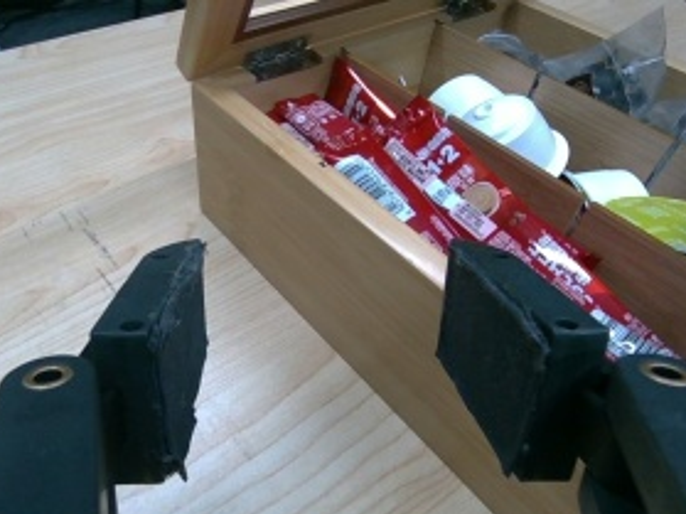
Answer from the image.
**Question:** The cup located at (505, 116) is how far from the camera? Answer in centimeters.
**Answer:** around 22.6 cm

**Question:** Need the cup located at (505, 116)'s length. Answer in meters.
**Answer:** around 0.043 m

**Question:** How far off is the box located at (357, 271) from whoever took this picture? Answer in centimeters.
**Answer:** around 19.4 cm

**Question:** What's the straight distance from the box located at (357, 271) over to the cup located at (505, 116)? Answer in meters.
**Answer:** around 0.100 m

